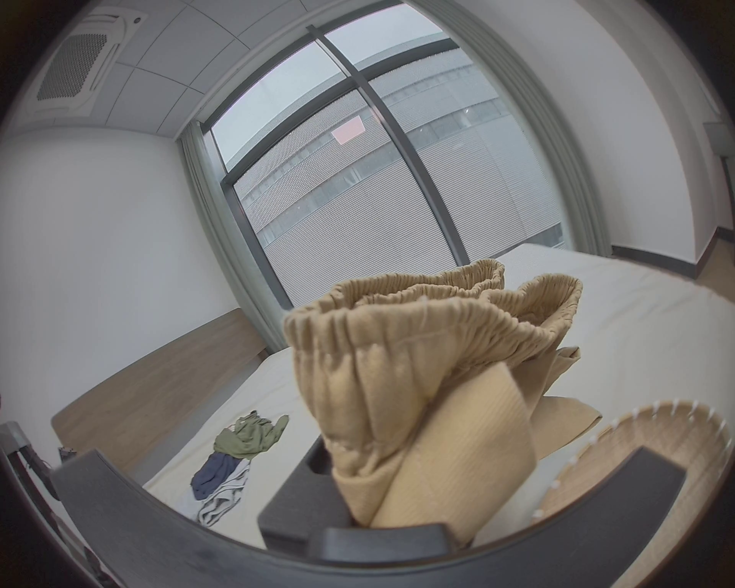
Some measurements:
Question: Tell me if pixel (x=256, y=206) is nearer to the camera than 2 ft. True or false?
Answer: False.

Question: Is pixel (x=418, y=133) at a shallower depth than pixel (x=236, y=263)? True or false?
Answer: True.

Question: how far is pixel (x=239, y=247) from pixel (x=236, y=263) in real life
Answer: roughly 0.5 ft

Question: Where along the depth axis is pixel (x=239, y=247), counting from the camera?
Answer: Looks like 4.6 ft.

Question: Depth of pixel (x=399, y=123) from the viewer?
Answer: Around 3.6 ft.

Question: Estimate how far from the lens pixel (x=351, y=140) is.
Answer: Looks like 4.1 ft.

